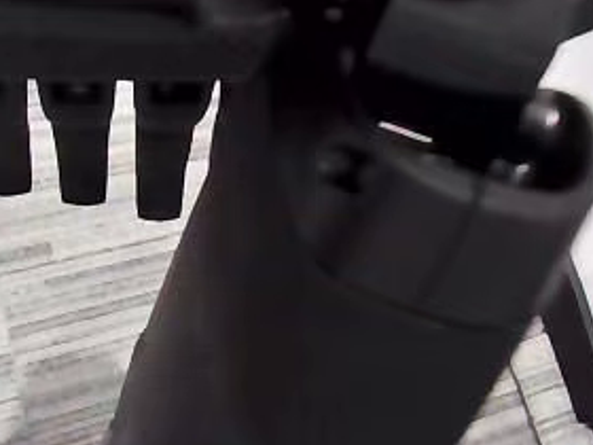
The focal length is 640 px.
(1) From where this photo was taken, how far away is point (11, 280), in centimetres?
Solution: 54.7 centimetres
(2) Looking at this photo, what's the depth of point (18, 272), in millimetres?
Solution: 551 millimetres
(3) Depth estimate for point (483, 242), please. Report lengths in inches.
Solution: 2.7 inches
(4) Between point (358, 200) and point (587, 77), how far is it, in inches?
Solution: 27.3 inches
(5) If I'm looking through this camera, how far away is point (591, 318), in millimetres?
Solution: 746 millimetres
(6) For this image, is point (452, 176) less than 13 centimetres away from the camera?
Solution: yes
